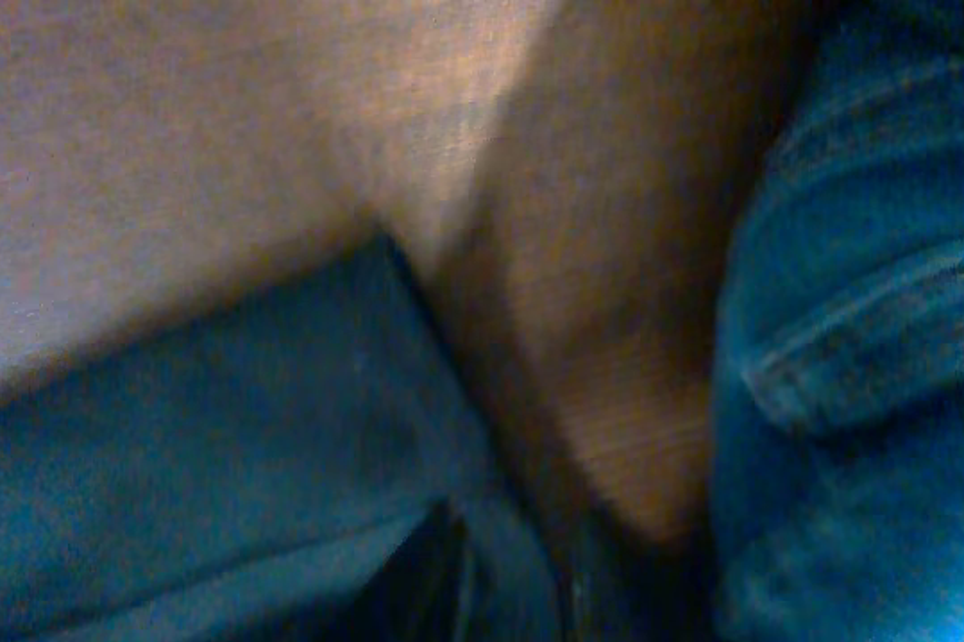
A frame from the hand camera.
sideways move to the denim at 905,405 = 1.9 inches to the right
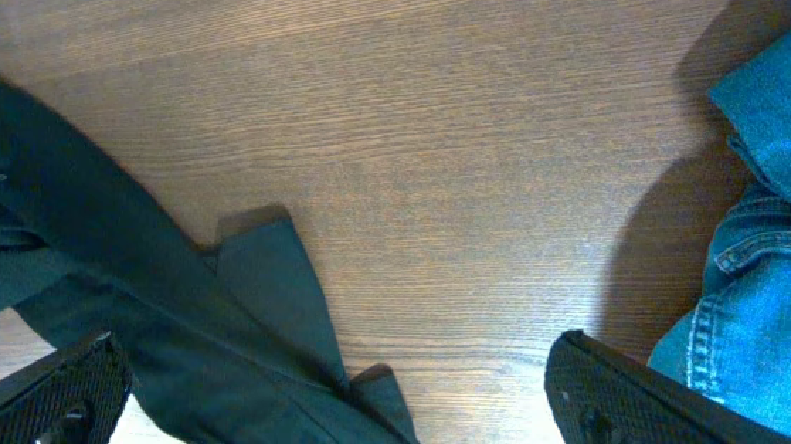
sideways move to the denim at 725,351 = 8.4 inches to the right
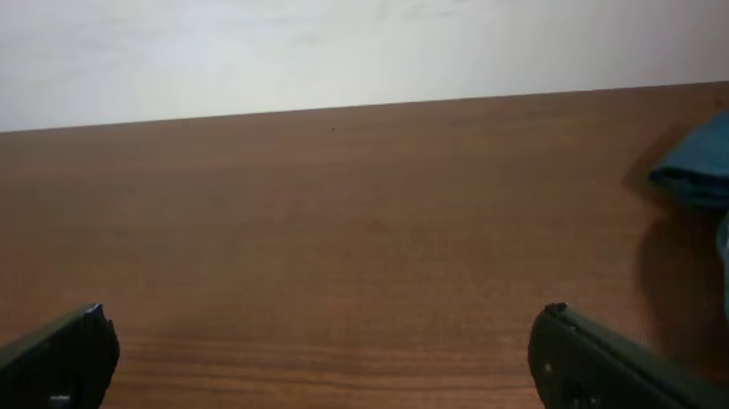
sideways move to the denim at 712,170 = 11.2 inches to the right
